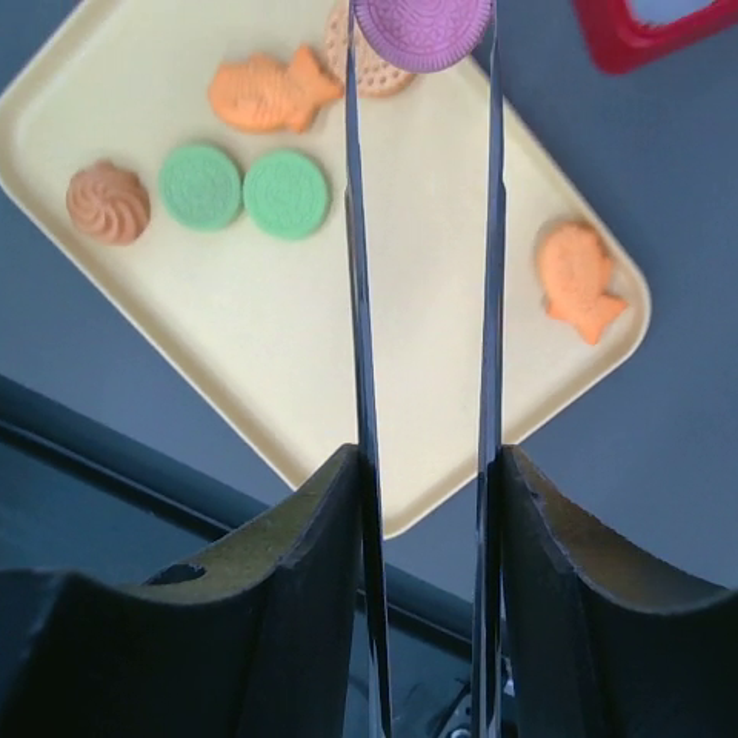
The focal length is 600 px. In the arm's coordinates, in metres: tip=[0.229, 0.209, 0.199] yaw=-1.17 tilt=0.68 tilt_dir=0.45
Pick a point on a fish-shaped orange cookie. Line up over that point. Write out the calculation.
Fish-shaped orange cookie: pixel (575, 268)
Where the gripper would land: (449, 345)
Error right in the image ≈ 0.063 m
Error up in the image ≈ 0.043 m
Image right, in the arm's axes = (cos(yaw), sin(yaw)) = (cos(-1.17), sin(-1.17)) = (0.390, -0.921)
Image up, in the arm's axes = (-sin(yaw), cos(yaw)) = (0.921, 0.390)
Move = error right × image right + error up × image up = 0.063 × (0.390, -0.921) + 0.043 × (0.921, 0.390) = (0.064, -0.041) m
New position = tip + move = (0.229, 0.209) + (0.064, -0.041) = (0.293, 0.168) m
Distance to move = √(0.064² + (-0.041)²) = 0.076 m
Lined up to begin with (within 0.02 m)? 0.076 ≥ 0.02, so no
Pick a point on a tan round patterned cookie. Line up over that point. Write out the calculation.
Tan round patterned cookie: pixel (380, 80)
Where the gripper would land: (449, 345)
Error right in the image ≈ -0.035 m
Error up in the image ≈ 0.130 m
Image right, in the arm's axes = (cos(yaw), sin(yaw)) = (cos(-1.17), sin(-1.17)) = (0.390, -0.921)
Image up, in the arm's axes = (-sin(yaw), cos(yaw)) = (0.921, 0.390)
Move = error right × image right + error up × image up = -0.035 × (0.390, -0.921) + 0.130 × (0.921, 0.390) = (0.106, 0.083) m
New position = tip + move = (0.229, 0.209) + (0.106, 0.083) = (0.335, 0.292) m
Distance to move = √(0.106² + 0.083²) = 0.135 m
Lined up to begin with (within 0.02 m)? 0.135 ≥ 0.02, so no
